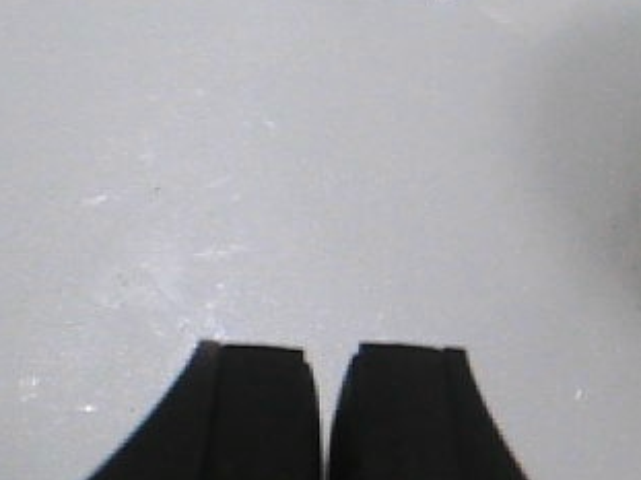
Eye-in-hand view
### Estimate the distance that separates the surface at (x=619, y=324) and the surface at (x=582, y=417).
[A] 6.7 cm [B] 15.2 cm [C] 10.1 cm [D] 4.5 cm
[D] 4.5 cm

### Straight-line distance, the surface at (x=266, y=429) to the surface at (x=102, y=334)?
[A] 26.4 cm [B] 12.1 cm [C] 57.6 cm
[A] 26.4 cm

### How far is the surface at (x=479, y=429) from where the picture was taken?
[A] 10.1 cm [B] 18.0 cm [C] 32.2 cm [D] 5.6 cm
[A] 10.1 cm

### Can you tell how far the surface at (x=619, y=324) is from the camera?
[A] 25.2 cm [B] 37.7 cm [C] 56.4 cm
[B] 37.7 cm

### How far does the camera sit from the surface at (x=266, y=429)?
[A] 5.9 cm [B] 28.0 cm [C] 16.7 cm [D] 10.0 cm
[D] 10.0 cm

